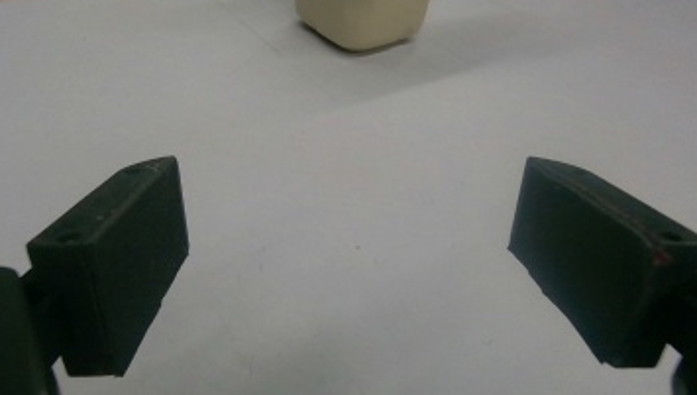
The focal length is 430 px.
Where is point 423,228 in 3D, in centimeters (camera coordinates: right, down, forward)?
(3.4, 1.4, 19.6)

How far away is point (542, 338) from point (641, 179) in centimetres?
13.7

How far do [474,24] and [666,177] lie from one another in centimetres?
20.1

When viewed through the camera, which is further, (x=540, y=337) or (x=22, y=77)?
(x=22, y=77)

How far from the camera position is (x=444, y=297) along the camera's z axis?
0.561ft

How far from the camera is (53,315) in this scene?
64 millimetres

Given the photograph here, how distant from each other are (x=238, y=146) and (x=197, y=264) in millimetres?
77

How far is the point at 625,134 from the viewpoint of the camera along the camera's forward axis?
27.8 centimetres

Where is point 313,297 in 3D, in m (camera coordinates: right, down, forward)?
(-0.014, 0.039, 0.163)

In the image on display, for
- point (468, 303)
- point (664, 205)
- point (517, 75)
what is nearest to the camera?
point (468, 303)

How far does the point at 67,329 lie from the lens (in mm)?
66

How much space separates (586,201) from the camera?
82 millimetres

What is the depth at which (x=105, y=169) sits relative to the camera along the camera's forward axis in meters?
0.198

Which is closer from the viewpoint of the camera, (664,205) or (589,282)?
(589,282)

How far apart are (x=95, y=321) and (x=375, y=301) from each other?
0.114 m

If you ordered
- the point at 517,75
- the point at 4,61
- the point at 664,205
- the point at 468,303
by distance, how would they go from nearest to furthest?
1. the point at 468,303
2. the point at 664,205
3. the point at 4,61
4. the point at 517,75

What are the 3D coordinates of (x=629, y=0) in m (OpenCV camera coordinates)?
(0.303, -0.212, 0.477)

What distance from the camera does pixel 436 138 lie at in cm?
24.9

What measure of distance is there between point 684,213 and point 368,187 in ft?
0.549

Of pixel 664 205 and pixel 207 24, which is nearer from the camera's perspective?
pixel 664 205

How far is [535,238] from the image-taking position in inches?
3.80

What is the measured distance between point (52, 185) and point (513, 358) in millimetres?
207

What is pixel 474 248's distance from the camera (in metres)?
0.192
